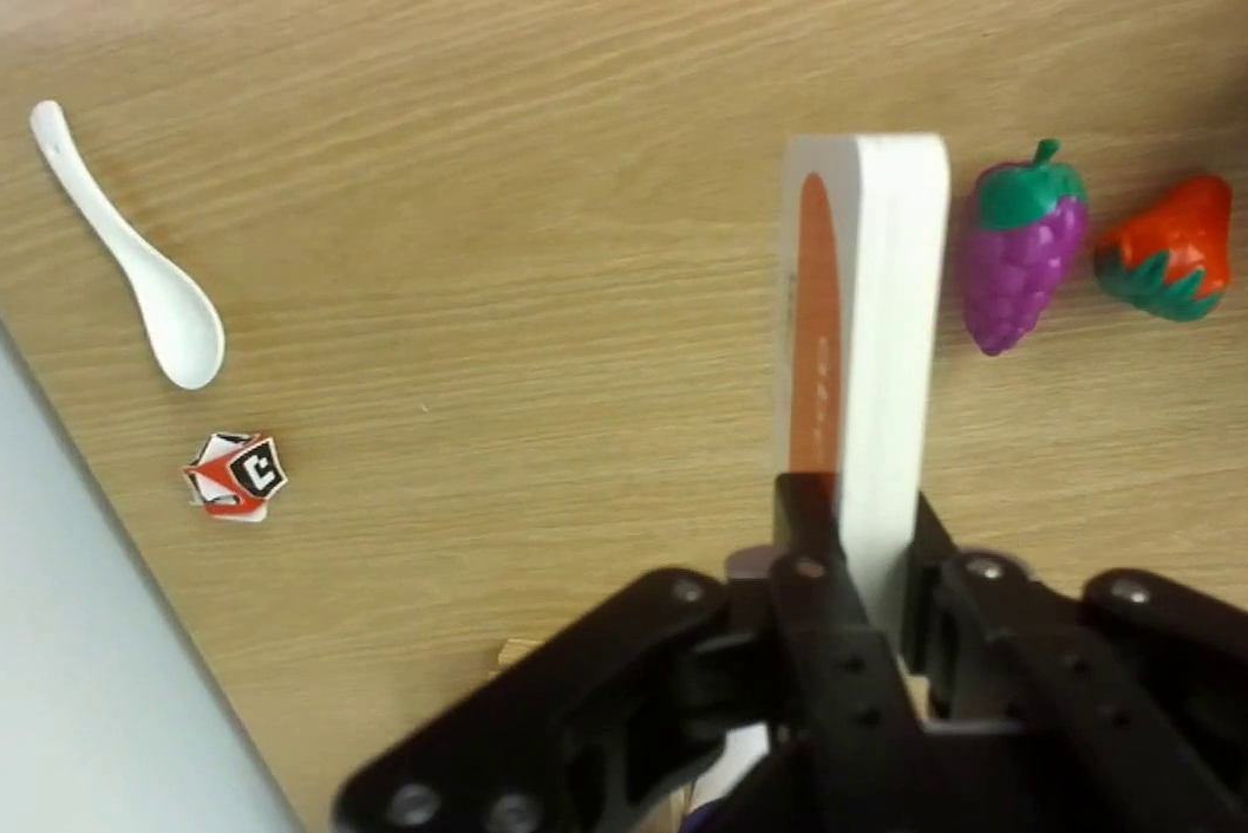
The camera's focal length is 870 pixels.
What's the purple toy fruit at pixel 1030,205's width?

38 millimetres

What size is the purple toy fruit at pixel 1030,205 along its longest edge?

82 millimetres

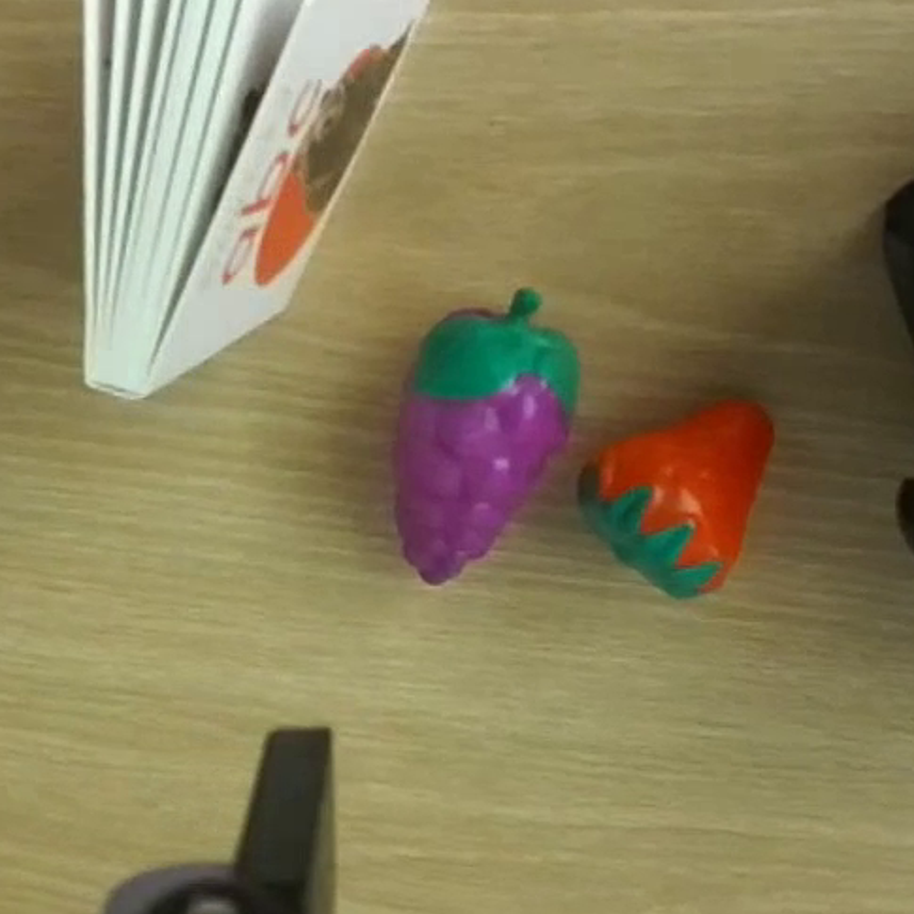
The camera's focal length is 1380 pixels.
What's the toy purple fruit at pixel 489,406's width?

39 millimetres

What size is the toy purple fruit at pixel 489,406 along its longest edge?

78 millimetres

